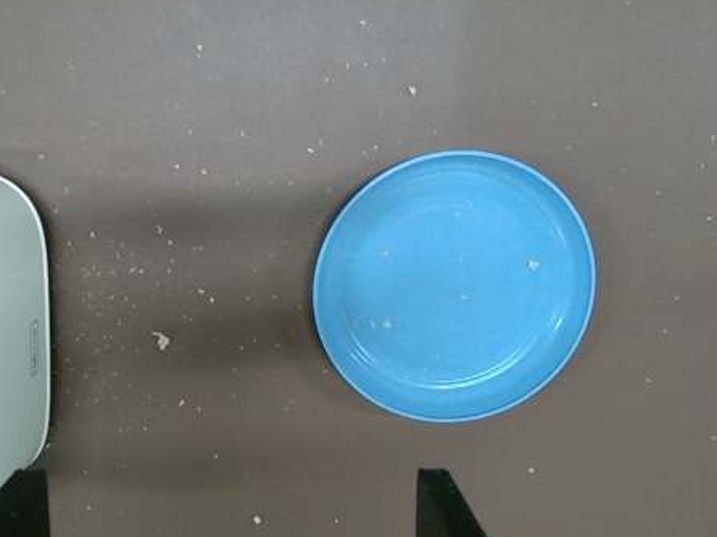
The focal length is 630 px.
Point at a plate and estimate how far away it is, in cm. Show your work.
Pixel: (453, 287)
Endpoints: (326, 350), (582, 222)
Apparent size = √((582 − 326)² + (350 − 222)²) = 286 px
Real size ≈ 20.0 cm
Depth = focal length × real size ÷ apparent size = 630 × 20.0 ÷ 286 = 44.1 cm
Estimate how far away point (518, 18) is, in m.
0.423
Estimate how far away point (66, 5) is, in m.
0.414
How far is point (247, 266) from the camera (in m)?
0.455
